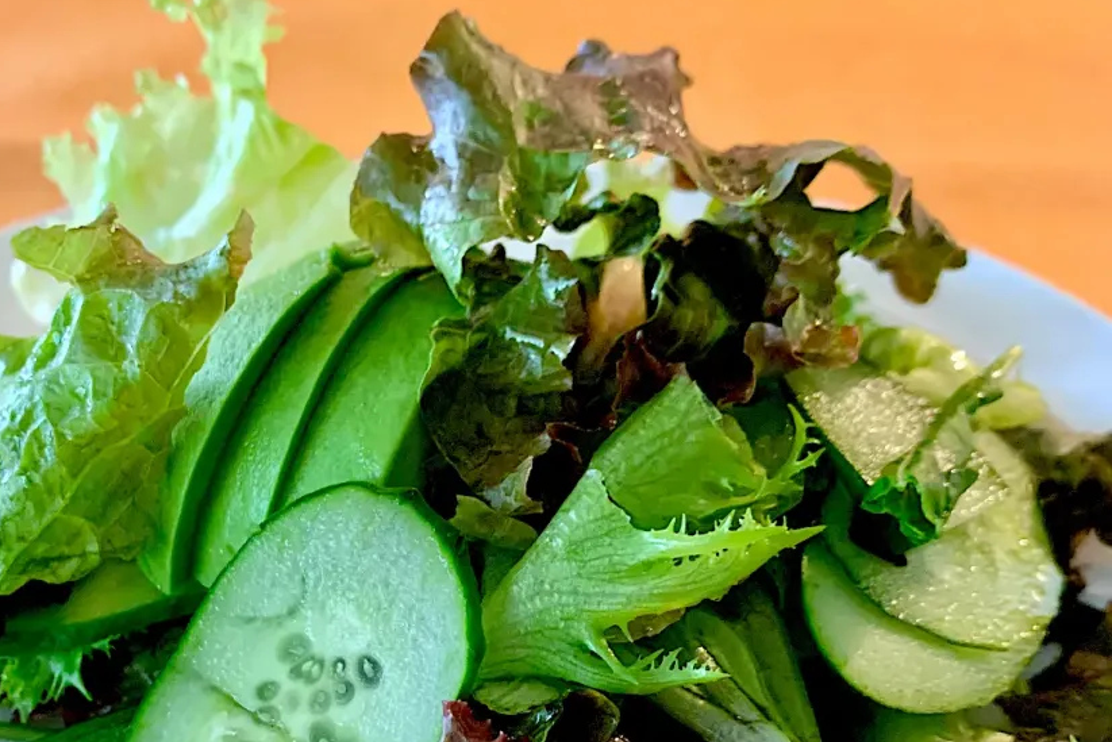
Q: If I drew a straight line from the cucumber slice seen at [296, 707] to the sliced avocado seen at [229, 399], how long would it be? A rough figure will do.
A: 5 cm
